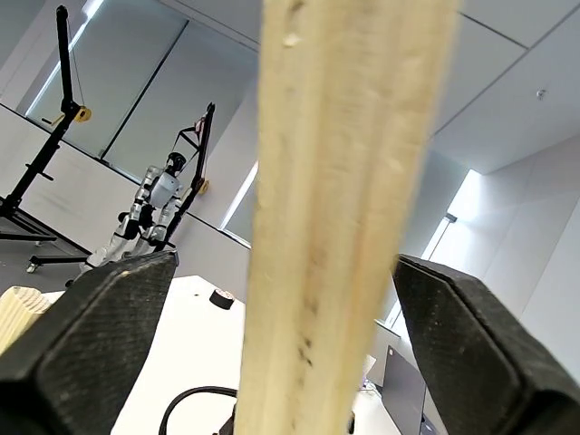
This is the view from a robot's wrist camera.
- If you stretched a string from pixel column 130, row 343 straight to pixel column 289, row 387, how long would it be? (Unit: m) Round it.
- 0.04 m
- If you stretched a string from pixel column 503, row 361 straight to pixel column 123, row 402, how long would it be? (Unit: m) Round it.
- 0.08 m
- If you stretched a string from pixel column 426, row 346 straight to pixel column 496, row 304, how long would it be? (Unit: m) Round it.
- 0.02 m
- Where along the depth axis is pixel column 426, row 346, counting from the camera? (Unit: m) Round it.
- 0.07 m
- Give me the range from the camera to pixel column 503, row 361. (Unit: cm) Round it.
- 5 cm
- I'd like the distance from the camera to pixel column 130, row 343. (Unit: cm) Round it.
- 7 cm
